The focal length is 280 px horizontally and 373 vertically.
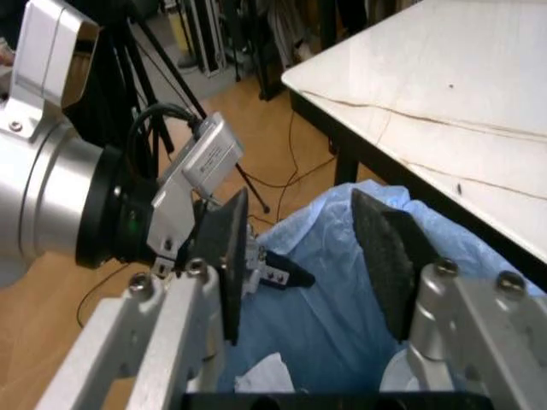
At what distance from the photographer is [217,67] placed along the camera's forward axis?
279.5cm

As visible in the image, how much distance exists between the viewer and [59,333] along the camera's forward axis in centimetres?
126.4

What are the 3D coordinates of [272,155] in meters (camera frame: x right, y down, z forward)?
(0.011, -0.249, 1.871)

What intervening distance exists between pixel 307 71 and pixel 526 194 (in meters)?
0.374

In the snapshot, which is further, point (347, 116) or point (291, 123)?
point (291, 123)

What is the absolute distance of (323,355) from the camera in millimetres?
313

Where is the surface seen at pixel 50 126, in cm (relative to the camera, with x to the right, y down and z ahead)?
(-14.4, -3.8, 17.8)

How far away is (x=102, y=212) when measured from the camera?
0.184m

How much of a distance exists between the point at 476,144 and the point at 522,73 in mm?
143

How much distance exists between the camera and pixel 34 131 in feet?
0.552

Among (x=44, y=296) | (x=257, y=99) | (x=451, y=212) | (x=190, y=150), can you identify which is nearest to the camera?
(x=190, y=150)

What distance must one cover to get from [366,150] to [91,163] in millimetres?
304

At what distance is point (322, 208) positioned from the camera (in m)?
0.265

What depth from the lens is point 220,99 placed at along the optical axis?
8.602 feet

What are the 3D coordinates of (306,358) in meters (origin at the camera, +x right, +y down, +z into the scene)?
(0.041, 0.131, 0.310)

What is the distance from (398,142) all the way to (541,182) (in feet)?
0.430

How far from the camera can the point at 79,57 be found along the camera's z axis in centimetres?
17.7

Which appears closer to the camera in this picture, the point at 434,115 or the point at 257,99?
the point at 434,115

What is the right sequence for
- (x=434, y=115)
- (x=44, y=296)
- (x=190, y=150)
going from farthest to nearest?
(x=44, y=296) > (x=434, y=115) > (x=190, y=150)

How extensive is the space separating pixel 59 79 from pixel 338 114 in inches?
13.03

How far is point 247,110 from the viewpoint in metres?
2.357

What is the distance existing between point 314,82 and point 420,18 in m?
0.272

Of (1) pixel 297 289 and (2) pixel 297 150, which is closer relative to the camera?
(1) pixel 297 289
